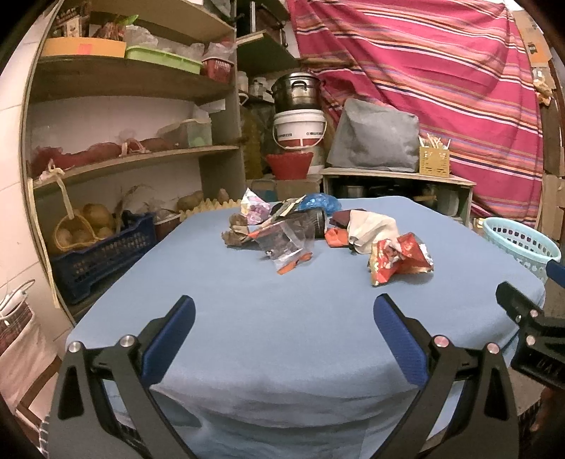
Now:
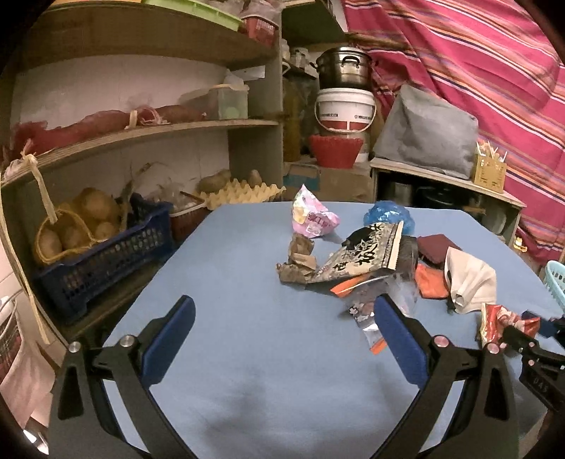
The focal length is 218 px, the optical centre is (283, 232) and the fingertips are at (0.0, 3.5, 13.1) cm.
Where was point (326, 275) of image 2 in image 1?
[251, 234]
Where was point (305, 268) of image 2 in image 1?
[241, 235]
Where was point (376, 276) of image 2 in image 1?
[274, 223]
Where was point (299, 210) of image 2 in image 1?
[244, 205]
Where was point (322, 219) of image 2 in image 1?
[260, 208]
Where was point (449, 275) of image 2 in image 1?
[349, 227]
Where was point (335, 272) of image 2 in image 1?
[257, 231]
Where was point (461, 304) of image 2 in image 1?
[359, 244]
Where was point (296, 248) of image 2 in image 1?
[234, 223]
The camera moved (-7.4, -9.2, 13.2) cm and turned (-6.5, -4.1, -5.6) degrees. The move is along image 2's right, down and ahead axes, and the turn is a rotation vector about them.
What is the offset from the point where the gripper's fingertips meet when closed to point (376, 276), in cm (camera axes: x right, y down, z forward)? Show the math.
Match in image 1: (274, 223)
Lens distortion: too large to triangulate
Depth ≈ 18.9 cm
Right of the camera ≈ 8.8 cm
Down from the camera ≈ 4.2 cm
From the fingertips = (right, down, depth) − fingertips = (8.8, 4.2, 18.9) − (0.0, 3.5, 13.1) = (8.8, 0.7, 5.8) cm
Is that point where the fingertips would close? no
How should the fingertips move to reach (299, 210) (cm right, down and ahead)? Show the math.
Match in image 1: (244, 205)
Lens distortion: small
With the camera's turn undone = (244, 205) rotated by (6.5, 4.1, 5.6) degrees = (263, 177)
Disparity in x = 263 − 299 = -36 px
Pixels from centre = 263 − 283 = -20 px
Depth = (focal length × move right − pixels from centre × move ahead) ÷ disparity = (218 × (-7.4) − (-20) × 13.2) ÷ (-36) = (-1613.2 − (-264)) ÷ (-36) = -1349.2 ÷ (-36) = 37.5 cm
Right of the camera = (x − centre x) × depth ÷ focal length = (299 − 283) × 37.5 ÷ 218 = 2.8 cm
Down from the camera = (y − centre y) × depth ÷ focal length = (210 − 232) × 37.5 ÷ 218 = -3.8 cm
From the fingertips = (right, down, depth) − fingertips = (2.8, -3.8, 37.5) − (0.0, 3.5, 13.1) = (2.8, -7.3, 24.4) cm
Is that point where the fingertips would close? no
